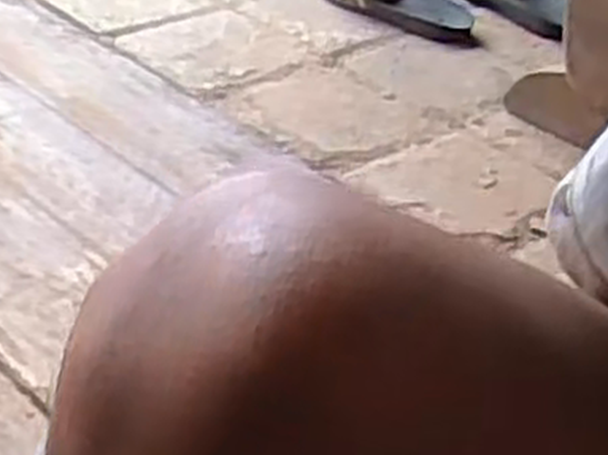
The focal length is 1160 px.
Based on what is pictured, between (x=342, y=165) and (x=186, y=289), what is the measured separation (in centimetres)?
97.2

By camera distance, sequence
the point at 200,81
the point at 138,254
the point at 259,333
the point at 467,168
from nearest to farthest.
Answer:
the point at 259,333, the point at 138,254, the point at 467,168, the point at 200,81

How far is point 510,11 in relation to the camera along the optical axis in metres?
1.610

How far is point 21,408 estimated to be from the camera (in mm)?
880

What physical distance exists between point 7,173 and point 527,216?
1.725 ft

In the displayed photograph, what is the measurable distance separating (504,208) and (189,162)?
1.080ft

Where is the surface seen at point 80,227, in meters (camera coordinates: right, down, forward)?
(-0.210, -0.001, 1.097)

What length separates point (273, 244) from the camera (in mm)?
269

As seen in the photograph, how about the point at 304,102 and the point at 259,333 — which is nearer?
the point at 259,333

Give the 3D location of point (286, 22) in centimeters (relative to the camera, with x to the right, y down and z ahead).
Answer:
(-2.4, -27.9, 156.4)

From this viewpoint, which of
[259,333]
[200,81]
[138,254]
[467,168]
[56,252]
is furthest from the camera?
[200,81]

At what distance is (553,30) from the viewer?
156.8cm

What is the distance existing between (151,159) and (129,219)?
0.385 feet

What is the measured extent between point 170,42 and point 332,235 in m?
1.229

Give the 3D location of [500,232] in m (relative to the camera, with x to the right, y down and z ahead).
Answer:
(0.195, 0.004, 1.145)

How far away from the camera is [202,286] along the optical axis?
0.877 ft

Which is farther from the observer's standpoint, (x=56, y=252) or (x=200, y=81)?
(x=200, y=81)

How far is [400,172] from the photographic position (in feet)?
4.057

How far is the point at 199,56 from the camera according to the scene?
4.741ft

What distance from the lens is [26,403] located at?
88.4cm

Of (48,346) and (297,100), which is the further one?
(297,100)

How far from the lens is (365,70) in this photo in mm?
1460
